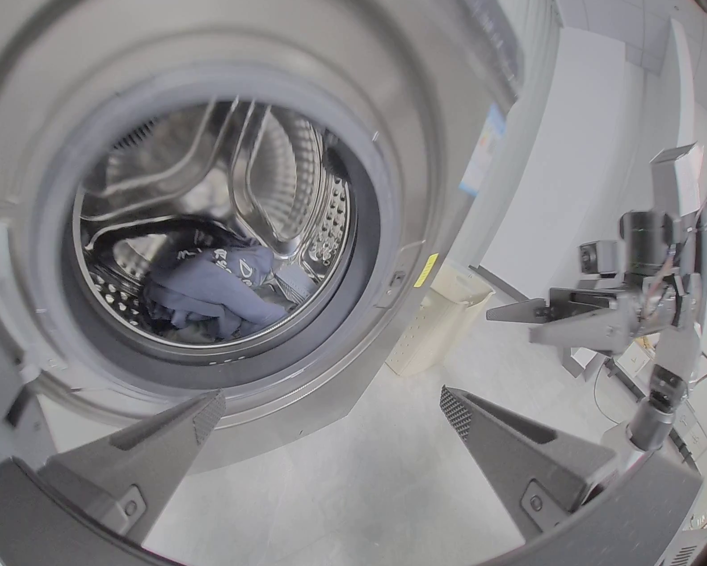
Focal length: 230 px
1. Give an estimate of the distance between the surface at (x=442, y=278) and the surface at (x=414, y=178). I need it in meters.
Roughly 0.842 m.
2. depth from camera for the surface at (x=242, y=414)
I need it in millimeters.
Roughly 278 mm.
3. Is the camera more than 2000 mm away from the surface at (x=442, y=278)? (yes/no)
No.
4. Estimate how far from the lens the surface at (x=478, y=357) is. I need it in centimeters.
Roughly 104.9 cm.
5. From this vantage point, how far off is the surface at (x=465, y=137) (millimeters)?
Roughly 216 mm.
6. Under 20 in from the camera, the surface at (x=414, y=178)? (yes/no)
Yes.
